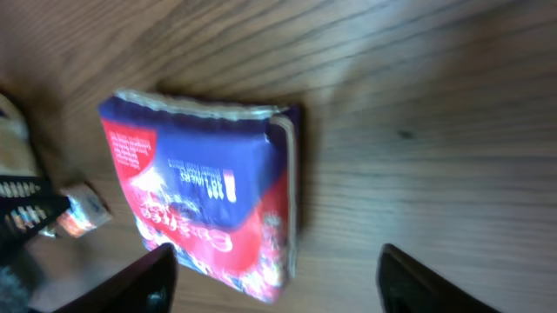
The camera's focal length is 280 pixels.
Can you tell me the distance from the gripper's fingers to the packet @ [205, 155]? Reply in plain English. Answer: The packet @ [205, 155] sits 7.4 cm from the gripper's fingertips.
